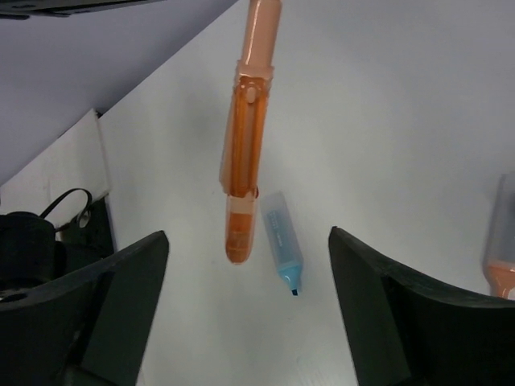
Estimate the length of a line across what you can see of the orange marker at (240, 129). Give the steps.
Real size ≈ 1.2 cm
Edges: (227, 128), (262, 132)
Size in the image = sqrt((262 - 227)^2 + (132 - 128)^2) = 35 px
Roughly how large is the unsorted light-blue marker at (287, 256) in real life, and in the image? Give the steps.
Real size ≈ 10.4 cm
Edges: (271, 195), (297, 293)
Size in the image = sqrt((297 - 271)^2 + (293 - 195)^2) = 101 px
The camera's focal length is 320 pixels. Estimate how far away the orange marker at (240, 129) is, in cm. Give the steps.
Depth = focal length * real size / size in the image = 320 * 1.2 / 35 = 11.0 cm
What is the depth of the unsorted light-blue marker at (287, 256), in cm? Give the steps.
Depth = focal length * real size / size in the image = 320 * 10.4 / 101 = 33.0 cm
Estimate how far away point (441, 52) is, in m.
0.303
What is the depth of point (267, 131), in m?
0.370
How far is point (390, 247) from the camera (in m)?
0.276
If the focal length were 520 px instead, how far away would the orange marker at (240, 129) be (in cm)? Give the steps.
Depth = focal length * real size / size in the image = 520 * 1.2 / 35 = 17.8 cm
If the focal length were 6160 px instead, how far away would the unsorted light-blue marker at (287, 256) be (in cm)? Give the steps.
Depth = focal length * real size / size in the image = 6160 * 10.4 / 101 = 634.3 cm
